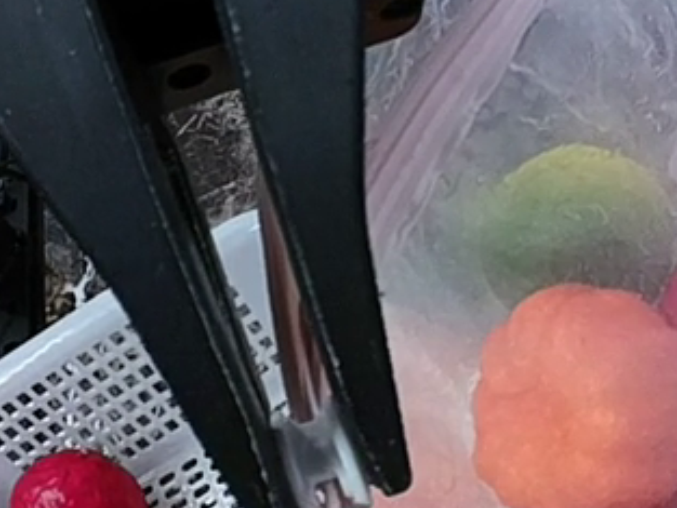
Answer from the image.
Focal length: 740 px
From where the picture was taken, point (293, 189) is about 0.077 m away.
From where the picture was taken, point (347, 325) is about 0.080 m away.
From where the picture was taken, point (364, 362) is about 0.081 m away.
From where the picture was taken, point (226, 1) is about 0.072 m away.
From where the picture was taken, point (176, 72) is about 0.121 m away.
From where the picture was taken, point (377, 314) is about 0.081 m away.
